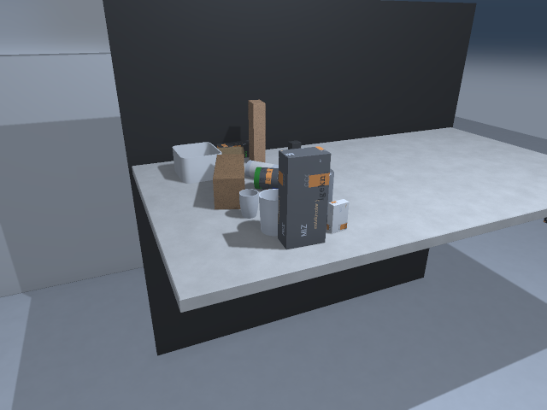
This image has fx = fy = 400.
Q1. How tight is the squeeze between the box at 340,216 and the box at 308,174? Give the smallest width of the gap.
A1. about 2.9 centimeters

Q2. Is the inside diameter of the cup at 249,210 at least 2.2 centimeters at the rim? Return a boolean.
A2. true

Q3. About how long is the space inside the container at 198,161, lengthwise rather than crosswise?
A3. about 13.9 centimeters

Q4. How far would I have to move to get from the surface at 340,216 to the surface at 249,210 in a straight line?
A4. about 21.8 centimeters

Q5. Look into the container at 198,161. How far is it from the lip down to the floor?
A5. about 7.5 centimeters

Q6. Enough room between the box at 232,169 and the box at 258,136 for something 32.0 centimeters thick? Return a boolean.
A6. false

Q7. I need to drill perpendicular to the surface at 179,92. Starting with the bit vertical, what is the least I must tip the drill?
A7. about 90°

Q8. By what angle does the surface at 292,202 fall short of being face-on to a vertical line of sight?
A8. about 90°

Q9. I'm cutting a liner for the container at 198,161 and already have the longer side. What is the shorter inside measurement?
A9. about 11.8 centimeters

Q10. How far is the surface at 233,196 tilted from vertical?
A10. about 0°

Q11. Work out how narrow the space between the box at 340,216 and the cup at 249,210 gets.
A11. about 17.5 centimeters

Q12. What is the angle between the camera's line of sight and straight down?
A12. about 65°

